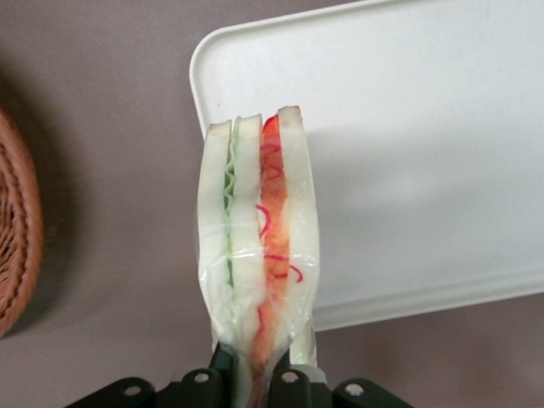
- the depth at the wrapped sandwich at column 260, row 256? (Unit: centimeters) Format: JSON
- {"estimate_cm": 14.8}
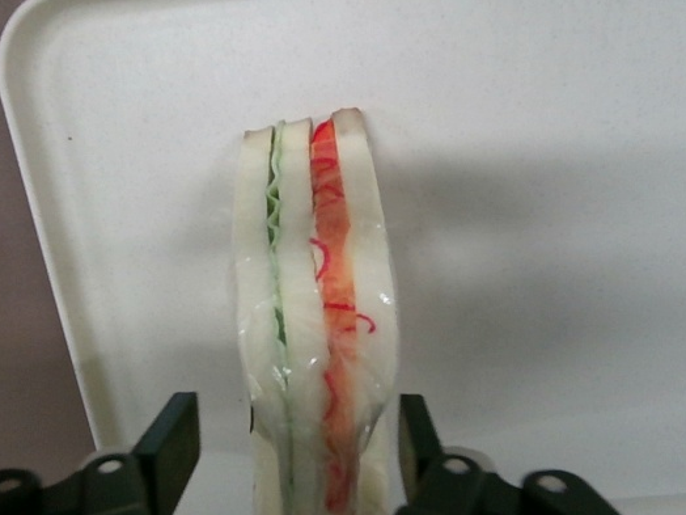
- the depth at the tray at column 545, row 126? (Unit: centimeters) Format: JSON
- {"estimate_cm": 19.8}
